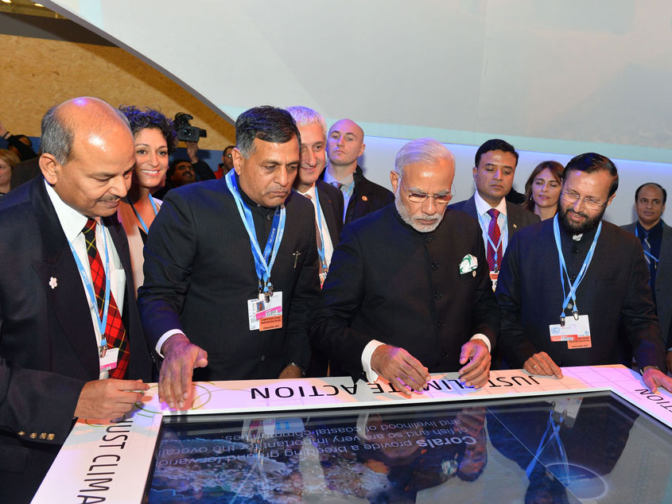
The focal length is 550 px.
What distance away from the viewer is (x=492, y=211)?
3.57m

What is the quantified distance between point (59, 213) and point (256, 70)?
3516 millimetres

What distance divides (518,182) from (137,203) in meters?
4.98

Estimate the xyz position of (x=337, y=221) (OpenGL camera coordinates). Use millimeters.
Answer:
(10, 193, -3438)

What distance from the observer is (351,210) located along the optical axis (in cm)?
382

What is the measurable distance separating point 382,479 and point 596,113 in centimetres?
561

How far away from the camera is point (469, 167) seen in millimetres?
6341

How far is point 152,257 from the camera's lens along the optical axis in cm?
212

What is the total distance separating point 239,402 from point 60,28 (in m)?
7.62

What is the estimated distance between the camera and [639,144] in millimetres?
6034

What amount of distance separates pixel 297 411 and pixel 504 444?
1.97 feet

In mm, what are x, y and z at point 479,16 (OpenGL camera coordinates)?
(1401, 2294, -5318)

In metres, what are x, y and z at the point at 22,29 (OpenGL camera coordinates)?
(-4.20, 2.98, -7.32)

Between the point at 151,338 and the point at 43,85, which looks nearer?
the point at 151,338

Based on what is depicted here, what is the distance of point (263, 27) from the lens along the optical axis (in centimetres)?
482

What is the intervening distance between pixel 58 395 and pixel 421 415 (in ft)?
3.38

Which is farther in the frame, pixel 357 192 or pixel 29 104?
pixel 29 104

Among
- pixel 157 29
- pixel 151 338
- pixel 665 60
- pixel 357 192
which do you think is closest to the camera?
pixel 151 338

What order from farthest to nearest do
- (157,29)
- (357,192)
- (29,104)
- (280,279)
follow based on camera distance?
1. (29,104)
2. (157,29)
3. (357,192)
4. (280,279)

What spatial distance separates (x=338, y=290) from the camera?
226cm

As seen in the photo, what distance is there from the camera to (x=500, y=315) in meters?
2.48

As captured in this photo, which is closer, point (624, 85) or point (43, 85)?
point (624, 85)

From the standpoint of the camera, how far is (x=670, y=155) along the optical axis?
20.1ft
